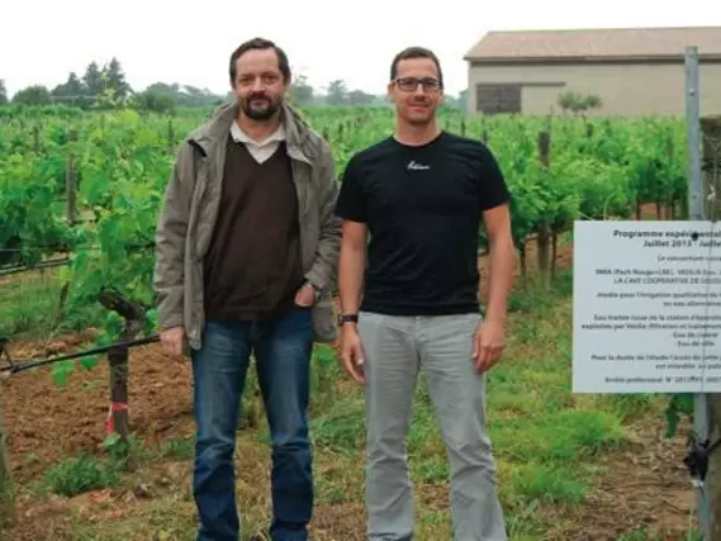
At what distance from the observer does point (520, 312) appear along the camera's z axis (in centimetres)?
980

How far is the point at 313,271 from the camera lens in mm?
3783

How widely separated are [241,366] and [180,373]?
370cm

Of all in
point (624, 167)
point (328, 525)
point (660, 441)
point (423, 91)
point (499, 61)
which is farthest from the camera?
point (499, 61)

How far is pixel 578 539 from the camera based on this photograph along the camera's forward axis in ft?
14.5

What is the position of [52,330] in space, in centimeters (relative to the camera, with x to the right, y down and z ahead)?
(-225, 43, 837)

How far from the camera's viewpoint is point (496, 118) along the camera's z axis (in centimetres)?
3821

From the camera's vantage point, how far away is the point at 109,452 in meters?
5.52

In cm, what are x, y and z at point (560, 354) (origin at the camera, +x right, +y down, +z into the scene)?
(139, 58, 794)

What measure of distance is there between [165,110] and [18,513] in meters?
34.6

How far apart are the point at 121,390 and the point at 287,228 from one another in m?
2.11

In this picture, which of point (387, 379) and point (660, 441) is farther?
point (660, 441)

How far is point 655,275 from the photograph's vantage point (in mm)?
3402

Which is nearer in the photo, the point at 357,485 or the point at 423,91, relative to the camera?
the point at 423,91

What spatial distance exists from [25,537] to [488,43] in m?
60.2

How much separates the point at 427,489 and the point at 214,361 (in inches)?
63.0

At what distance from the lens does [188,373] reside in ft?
24.4

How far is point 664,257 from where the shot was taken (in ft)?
11.1

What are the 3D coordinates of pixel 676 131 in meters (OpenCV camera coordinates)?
(6.37, -2.82, 23.05)

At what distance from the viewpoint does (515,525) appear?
14.7 feet

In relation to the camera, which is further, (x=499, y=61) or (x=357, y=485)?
(x=499, y=61)

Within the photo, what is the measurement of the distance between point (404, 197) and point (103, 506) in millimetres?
2165

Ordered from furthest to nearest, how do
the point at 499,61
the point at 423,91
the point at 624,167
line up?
the point at 499,61 > the point at 624,167 > the point at 423,91
